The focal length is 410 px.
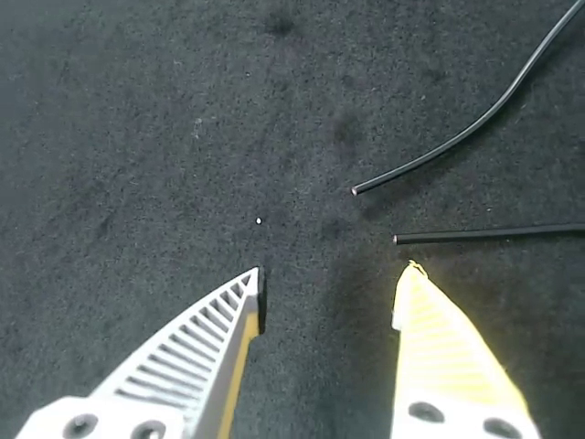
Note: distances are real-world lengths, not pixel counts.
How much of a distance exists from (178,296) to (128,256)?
0.099 feet

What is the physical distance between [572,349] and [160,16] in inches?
8.81

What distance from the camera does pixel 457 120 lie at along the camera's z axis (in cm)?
16.0

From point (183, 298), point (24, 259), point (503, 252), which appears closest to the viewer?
point (503, 252)

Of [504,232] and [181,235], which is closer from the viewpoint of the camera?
[504,232]

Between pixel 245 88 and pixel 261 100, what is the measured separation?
11 millimetres

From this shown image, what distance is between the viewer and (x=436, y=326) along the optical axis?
0.10 meters

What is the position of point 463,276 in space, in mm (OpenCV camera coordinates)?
(63, 21, 144)

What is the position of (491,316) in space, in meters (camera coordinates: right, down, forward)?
(0.069, 0.034, 0.139)

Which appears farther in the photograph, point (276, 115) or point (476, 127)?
point (276, 115)

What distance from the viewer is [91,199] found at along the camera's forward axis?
190 mm

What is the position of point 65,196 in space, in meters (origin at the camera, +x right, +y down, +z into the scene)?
(-0.101, -0.009, 0.194)

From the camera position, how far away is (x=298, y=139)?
17.4 cm

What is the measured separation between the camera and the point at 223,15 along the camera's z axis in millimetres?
201

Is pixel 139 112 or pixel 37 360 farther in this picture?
pixel 139 112

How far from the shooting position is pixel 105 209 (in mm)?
187

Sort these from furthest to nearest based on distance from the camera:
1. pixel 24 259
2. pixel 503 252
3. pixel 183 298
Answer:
pixel 24 259 > pixel 183 298 > pixel 503 252

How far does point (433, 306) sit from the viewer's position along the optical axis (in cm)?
10.2

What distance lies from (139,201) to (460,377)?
14.7 cm

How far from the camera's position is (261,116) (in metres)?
0.18

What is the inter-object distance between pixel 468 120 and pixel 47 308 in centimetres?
18.9

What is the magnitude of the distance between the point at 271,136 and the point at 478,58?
0.287ft

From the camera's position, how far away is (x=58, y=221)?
191 mm
